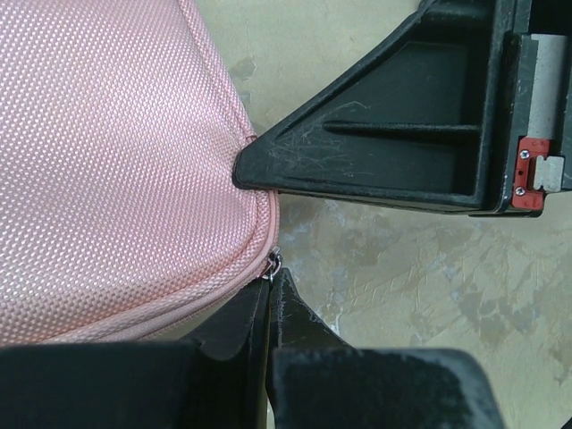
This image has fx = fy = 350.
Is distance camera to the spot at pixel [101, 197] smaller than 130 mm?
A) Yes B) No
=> A
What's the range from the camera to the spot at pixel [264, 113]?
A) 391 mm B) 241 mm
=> B
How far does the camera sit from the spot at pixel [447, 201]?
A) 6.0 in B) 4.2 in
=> B
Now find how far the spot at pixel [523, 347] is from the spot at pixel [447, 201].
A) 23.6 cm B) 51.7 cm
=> A
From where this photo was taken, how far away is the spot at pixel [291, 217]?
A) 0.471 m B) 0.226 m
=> B
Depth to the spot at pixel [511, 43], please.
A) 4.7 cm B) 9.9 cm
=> B
